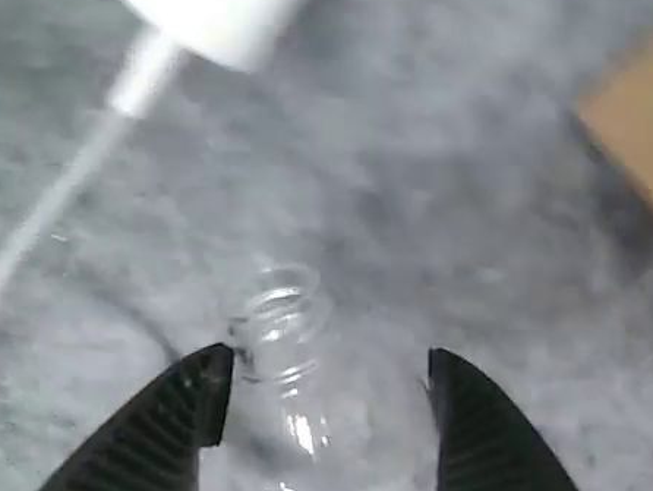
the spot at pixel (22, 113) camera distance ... 0.114 m.
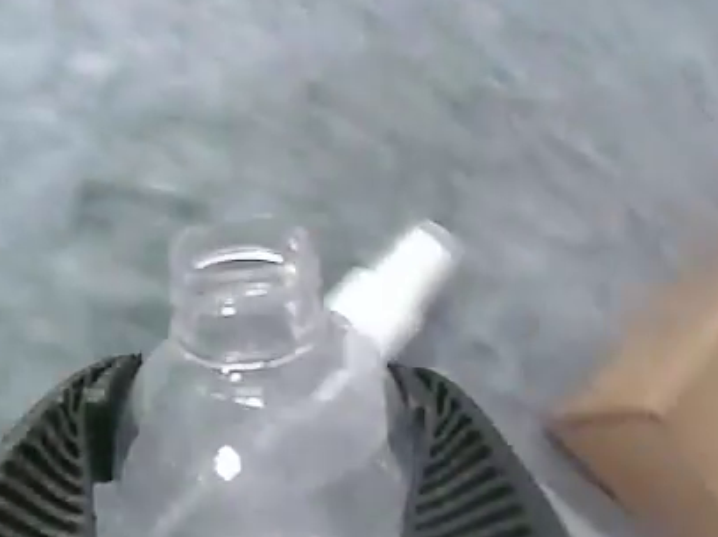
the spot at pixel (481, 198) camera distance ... 0.263 m.
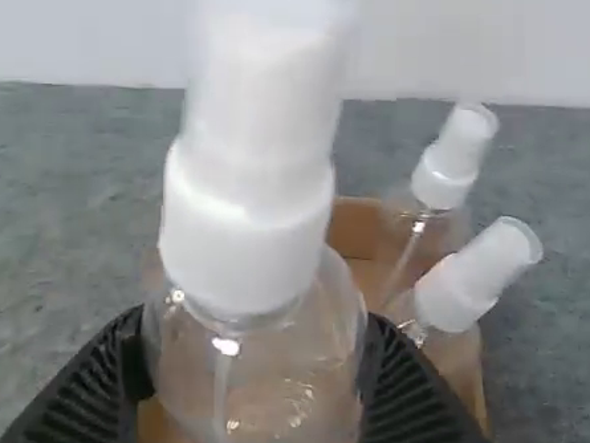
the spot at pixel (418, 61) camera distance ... 0.522 m.
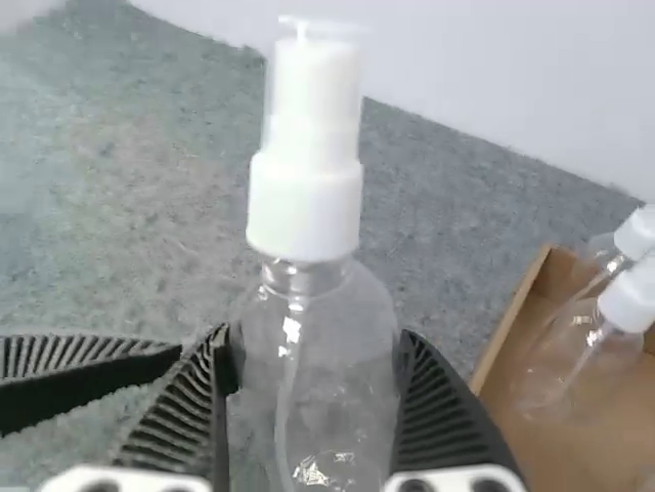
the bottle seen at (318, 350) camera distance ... 0.114 m.
